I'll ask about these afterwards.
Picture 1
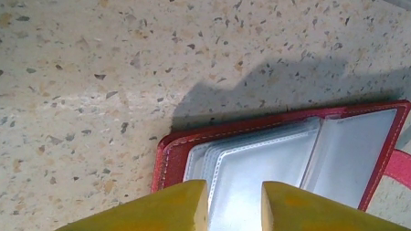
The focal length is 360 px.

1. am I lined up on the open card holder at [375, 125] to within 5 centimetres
no
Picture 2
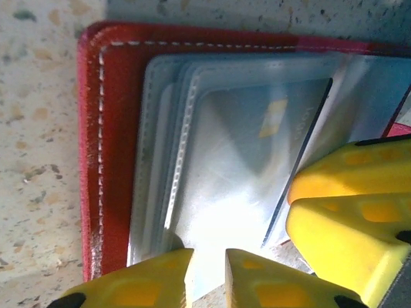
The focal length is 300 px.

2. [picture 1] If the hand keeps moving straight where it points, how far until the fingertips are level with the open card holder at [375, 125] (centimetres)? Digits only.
9.5
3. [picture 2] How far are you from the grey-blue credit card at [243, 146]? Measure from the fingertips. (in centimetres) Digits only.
3.9
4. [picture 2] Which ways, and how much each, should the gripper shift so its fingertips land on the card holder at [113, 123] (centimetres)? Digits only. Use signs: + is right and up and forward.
(-1.9, 5.1, -1.1)
